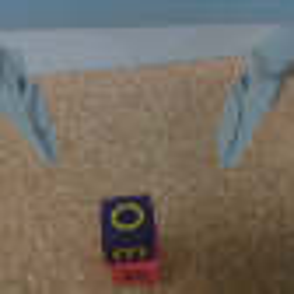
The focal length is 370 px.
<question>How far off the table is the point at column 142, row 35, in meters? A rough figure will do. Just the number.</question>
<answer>0.03</answer>
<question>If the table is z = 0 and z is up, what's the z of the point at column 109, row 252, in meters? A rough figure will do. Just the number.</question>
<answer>0.06</answer>
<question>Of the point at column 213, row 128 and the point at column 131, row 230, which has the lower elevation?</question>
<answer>point at column 213, row 128</answer>
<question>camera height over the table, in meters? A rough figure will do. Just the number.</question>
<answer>0.29</answer>
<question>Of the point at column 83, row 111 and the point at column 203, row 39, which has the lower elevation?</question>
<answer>point at column 83, row 111</answer>
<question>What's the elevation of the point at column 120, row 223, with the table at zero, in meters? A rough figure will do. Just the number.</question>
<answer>0.07</answer>
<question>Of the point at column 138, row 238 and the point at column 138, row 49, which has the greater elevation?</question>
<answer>point at column 138, row 238</answer>
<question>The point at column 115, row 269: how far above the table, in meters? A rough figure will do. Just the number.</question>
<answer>0.03</answer>
